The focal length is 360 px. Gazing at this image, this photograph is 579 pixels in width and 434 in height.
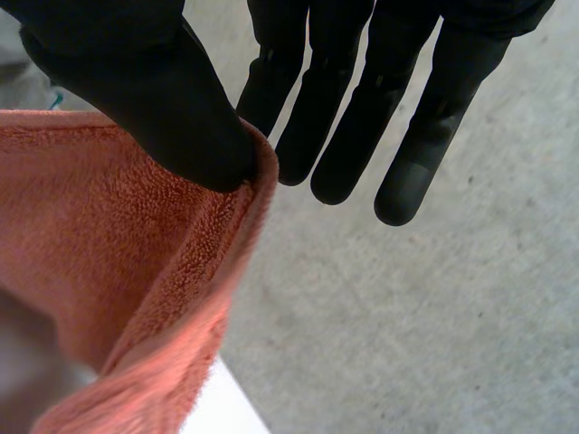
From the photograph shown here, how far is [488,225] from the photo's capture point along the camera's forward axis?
25.23 inches

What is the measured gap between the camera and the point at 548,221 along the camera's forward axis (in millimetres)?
624

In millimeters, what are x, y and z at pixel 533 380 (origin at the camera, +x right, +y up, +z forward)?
(439, -296, 628)

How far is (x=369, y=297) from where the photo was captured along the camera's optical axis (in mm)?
677

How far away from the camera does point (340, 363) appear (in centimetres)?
68.6

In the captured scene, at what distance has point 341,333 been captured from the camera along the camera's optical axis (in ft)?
2.249

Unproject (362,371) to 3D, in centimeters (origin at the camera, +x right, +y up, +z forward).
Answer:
(14.5, -30.1, 67.8)

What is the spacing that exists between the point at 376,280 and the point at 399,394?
0.218m

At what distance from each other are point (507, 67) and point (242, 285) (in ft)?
2.103

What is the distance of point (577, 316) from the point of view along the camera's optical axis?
24.27 inches

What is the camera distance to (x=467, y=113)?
25.50 inches

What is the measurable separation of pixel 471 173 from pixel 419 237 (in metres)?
0.150

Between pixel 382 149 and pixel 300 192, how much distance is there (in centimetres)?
17.4

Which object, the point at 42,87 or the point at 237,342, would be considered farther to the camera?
the point at 237,342

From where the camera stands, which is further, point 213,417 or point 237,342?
point 237,342

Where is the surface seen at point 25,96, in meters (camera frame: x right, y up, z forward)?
(-0.408, 0.185, 0.553)

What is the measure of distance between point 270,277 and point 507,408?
49.0 cm

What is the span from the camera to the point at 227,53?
725 mm

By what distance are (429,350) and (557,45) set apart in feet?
1.937

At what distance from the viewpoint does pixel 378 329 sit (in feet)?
2.210

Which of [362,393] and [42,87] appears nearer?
[42,87]
